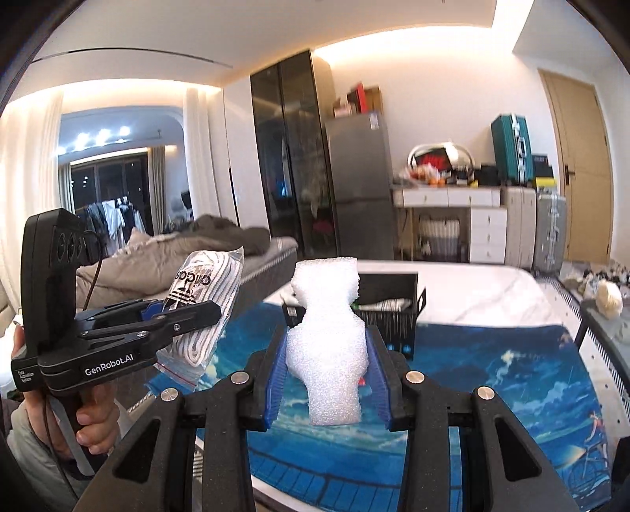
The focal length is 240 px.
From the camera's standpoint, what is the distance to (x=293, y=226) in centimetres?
239.5

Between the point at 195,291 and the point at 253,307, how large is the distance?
283 mm

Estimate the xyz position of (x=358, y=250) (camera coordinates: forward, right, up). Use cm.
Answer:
(209.8, 28.4, 19.7)

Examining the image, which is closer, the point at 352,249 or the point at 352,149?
the point at 352,149

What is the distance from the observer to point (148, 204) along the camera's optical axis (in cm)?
317.1

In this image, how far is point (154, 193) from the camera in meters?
3.188

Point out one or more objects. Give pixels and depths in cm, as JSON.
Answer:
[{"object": "blue sky-print mat", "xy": [492, 374], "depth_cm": 18.9}, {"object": "black open box", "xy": [394, 315], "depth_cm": 23.8}]

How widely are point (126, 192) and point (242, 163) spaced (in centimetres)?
240.0

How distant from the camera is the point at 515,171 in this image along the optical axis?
135.4cm

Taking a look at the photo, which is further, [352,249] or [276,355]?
[352,249]

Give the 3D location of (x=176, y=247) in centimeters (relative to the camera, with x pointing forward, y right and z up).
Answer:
(103.8, -74.9, 12.5)

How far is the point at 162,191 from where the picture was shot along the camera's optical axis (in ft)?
10.763

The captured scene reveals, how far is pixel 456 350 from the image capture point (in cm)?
24.3

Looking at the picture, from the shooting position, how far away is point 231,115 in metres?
2.131

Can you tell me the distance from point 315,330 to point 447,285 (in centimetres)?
39.8

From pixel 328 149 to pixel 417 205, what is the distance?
0.876 meters

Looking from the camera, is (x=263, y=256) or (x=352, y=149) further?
(x=352, y=149)

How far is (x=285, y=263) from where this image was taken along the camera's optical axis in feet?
4.410
